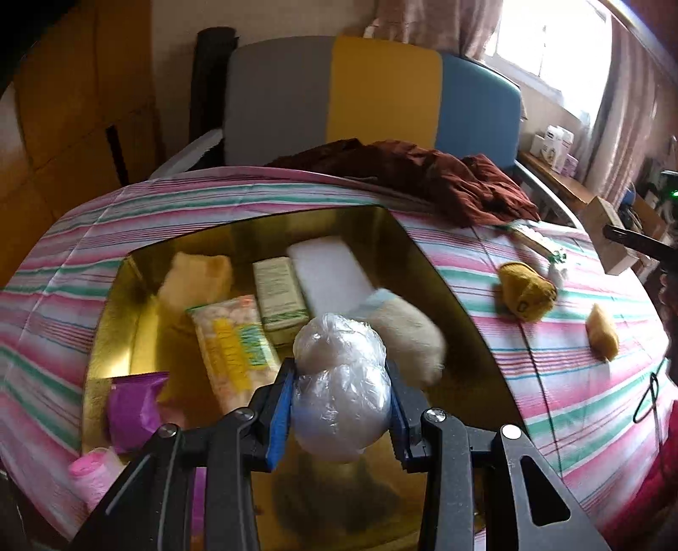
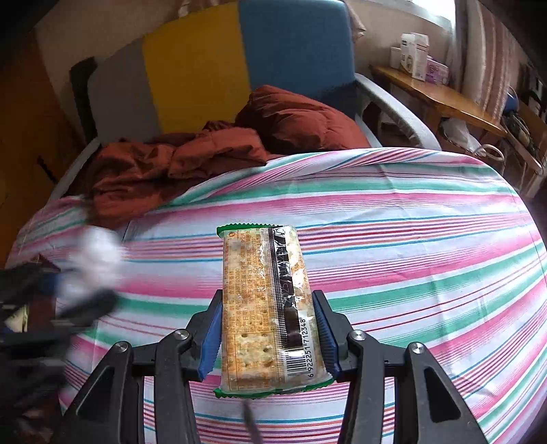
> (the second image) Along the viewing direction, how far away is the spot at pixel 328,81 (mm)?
552
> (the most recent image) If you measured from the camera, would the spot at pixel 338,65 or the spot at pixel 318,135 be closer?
spot at pixel 318,135
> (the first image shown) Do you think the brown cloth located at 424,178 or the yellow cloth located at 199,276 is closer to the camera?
yellow cloth
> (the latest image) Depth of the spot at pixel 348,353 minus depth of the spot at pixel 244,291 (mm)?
-39
